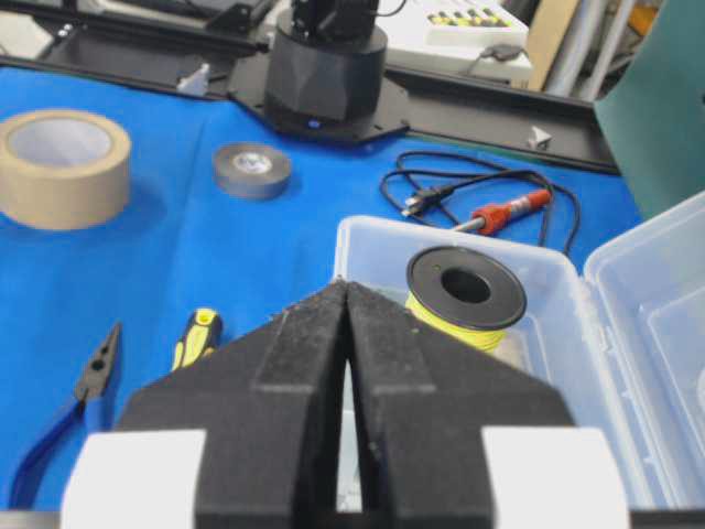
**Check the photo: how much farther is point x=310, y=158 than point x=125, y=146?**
About 0.111 meters

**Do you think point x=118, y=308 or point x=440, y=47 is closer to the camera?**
Point x=118, y=308

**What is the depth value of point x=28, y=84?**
About 0.735 meters

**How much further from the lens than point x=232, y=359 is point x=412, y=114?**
About 0.690 meters

